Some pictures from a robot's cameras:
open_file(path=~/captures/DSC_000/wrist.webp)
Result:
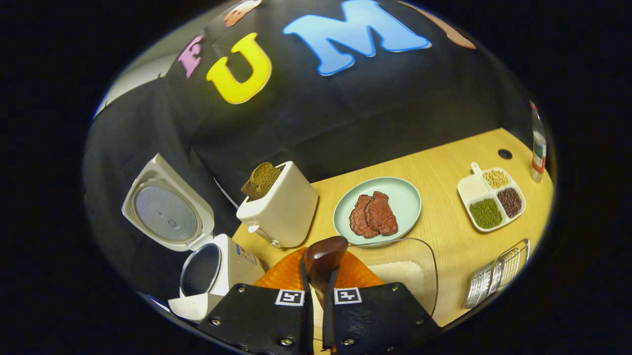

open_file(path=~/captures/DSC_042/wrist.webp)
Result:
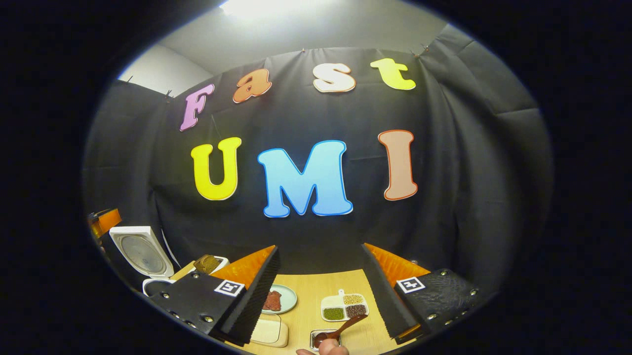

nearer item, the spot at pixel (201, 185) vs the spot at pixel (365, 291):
spot at pixel (365, 291)
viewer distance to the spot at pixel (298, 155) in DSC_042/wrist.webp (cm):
58.5
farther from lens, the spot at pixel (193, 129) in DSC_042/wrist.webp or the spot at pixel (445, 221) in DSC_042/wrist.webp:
spot at pixel (193, 129) in DSC_042/wrist.webp
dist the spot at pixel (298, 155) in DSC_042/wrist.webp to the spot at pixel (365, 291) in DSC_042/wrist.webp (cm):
64.5
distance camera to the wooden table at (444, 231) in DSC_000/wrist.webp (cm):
20.4
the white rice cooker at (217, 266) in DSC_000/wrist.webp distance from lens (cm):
18.5
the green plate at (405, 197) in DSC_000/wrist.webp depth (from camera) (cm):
31.9
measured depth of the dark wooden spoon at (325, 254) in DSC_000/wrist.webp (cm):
9.2
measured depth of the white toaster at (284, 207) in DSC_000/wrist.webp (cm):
35.0
